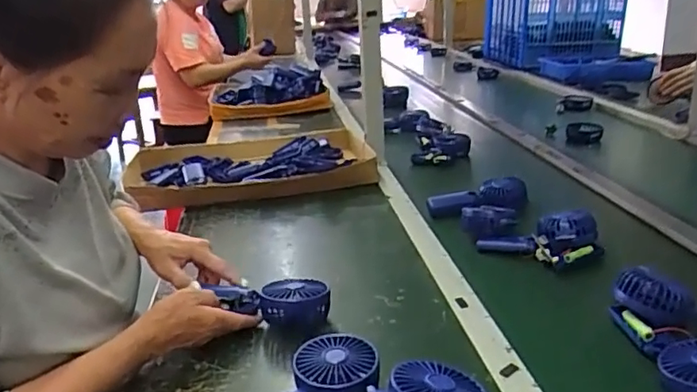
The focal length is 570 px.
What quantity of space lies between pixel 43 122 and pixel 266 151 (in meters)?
0.87

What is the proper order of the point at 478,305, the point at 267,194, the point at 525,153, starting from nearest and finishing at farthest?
the point at 478,305
the point at 267,194
the point at 525,153

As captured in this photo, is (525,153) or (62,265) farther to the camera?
(525,153)

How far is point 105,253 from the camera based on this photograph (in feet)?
2.29

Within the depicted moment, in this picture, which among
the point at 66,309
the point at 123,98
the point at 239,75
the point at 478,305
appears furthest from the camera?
the point at 239,75

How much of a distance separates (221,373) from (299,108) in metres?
1.22

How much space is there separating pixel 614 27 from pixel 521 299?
174.3cm

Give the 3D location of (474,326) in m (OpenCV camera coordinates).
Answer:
(0.155, 0.161, 0.705)

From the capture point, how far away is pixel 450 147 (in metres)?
1.33

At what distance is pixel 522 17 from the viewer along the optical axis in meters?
2.29

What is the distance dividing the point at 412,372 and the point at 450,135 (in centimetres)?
88.8

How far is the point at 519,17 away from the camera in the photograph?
91.63 inches

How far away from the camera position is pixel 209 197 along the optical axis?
3.625 ft

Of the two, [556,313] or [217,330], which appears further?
[556,313]

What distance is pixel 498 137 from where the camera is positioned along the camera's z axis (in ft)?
4.72

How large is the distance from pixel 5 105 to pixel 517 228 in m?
0.69

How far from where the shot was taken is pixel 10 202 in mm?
562

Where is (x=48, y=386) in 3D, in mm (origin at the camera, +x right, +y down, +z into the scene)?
(-302, 192, 576)

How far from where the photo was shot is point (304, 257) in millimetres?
902

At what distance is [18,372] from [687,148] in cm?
139.1

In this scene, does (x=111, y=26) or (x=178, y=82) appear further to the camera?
(x=178, y=82)

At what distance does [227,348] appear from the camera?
2.269ft

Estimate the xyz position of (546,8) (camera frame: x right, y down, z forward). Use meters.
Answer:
(0.736, -0.698, 2.127)
